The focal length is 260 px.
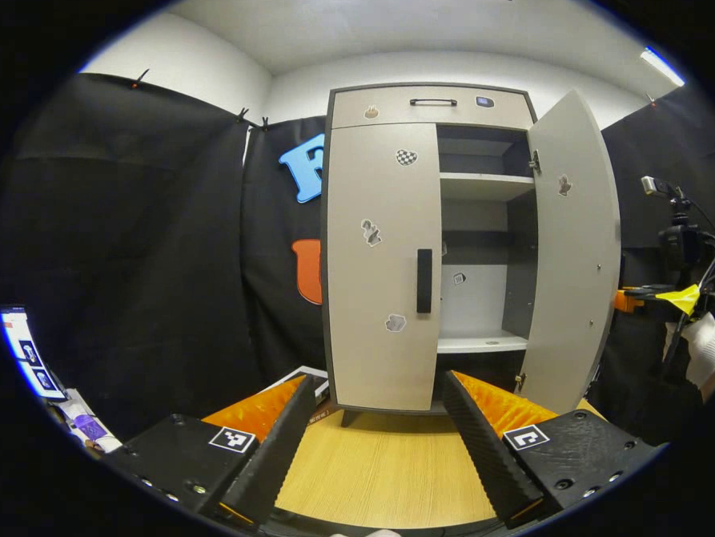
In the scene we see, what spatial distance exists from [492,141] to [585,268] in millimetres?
464

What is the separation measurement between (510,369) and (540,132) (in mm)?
702

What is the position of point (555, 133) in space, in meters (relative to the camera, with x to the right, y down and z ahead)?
(0.361, -0.292, 0.307)

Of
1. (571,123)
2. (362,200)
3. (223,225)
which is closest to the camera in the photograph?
(571,123)

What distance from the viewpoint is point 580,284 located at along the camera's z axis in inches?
11.76

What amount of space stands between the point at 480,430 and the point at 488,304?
2.598ft

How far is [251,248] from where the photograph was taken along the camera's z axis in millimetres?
1079

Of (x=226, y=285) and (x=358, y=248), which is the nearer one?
(x=358, y=248)

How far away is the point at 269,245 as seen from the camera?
1077 millimetres

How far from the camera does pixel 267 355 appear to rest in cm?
113.2

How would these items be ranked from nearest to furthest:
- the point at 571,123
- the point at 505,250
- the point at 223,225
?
the point at 571,123 → the point at 505,250 → the point at 223,225

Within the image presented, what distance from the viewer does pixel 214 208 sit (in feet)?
2.908

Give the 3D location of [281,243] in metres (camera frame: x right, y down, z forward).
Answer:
(-0.334, -0.124, 1.081)

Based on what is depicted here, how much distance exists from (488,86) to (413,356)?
78.9cm

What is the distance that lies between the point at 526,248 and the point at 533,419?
632 millimetres

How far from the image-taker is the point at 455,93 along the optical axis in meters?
0.456

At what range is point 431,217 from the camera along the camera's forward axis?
0.498 meters

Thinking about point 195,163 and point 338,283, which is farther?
point 195,163

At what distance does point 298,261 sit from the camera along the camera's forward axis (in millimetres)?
1080

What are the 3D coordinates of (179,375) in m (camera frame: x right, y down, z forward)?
(-0.669, 0.439, 0.698)

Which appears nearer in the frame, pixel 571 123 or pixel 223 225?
pixel 571 123

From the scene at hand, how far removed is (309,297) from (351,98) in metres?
0.865

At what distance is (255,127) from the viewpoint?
1041 millimetres
